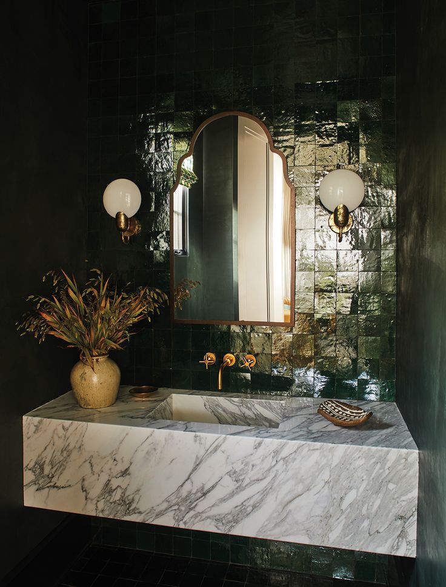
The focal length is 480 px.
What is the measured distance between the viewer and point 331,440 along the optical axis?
6.04ft

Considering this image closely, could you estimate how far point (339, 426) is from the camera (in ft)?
6.54

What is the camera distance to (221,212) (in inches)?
95.8

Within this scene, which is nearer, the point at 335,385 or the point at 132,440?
the point at 132,440

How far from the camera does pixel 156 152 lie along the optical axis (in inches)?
99.8

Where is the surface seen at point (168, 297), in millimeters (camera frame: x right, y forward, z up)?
(-288, 2549, -23)

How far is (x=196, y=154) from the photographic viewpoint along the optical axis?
97.2 inches

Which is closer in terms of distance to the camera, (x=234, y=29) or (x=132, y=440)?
(x=132, y=440)

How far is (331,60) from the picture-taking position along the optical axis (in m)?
2.31

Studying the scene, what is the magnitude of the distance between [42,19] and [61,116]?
0.42 meters

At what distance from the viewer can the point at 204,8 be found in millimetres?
2453

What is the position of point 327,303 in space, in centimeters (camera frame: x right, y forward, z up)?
(51, 235, -5)

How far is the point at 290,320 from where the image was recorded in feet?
7.79

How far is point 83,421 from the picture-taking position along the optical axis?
2.05m

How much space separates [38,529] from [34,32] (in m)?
2.25

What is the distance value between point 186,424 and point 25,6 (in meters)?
1.94

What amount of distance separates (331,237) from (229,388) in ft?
3.00

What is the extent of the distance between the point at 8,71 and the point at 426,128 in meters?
1.66

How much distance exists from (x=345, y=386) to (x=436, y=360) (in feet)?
3.14

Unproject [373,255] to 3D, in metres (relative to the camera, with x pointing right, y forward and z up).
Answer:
(0.72, 2.30, 0.18)
